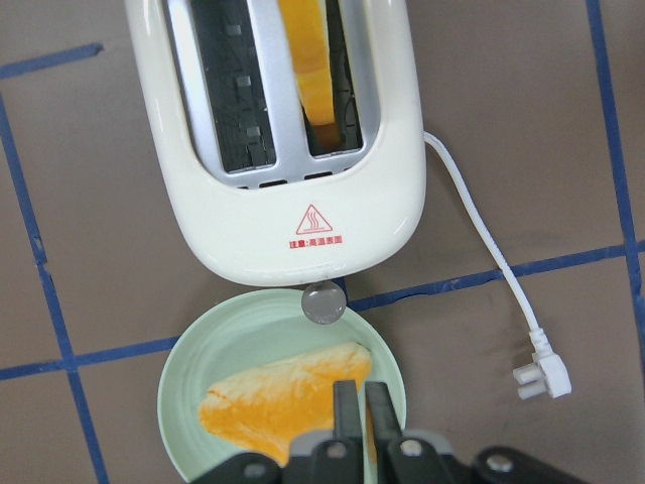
Query: Report the depth value at pixel (288, 199). Measure in centimetres.
Result: 22.2 centimetres.
Query: Estimate the distance between the camera and pixel (544, 110). Measure in centimetres.
Result: 36.7 centimetres.
Query: Looking at this photo, is pixel (169, 115) farther from the camera than pixel (130, 161)?
Result: No.
